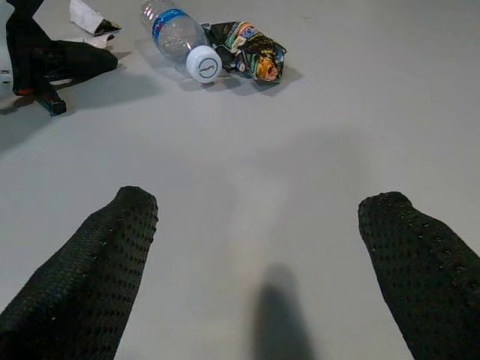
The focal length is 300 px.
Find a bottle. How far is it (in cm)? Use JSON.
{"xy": [178, 37], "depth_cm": 29.1}
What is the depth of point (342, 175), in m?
0.191
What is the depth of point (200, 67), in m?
0.265
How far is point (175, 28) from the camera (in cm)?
29.1
